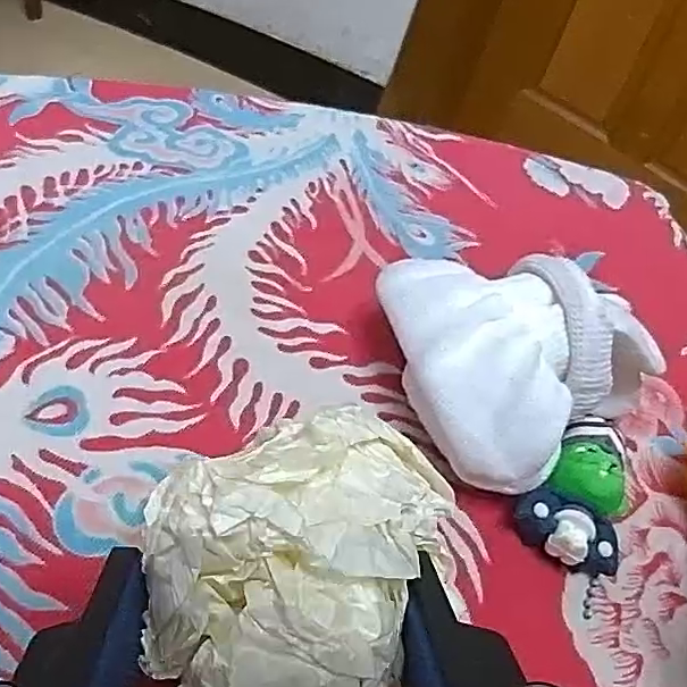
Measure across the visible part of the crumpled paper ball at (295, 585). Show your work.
True size ≈ 4.2 cm
Opposite edges: (140, 534), (403, 621)
Size in the image = √((403 − 140)² + (621 − 534)²) = 277 px
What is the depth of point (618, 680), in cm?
14.4
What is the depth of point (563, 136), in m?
1.38
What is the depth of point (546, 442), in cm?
15.3
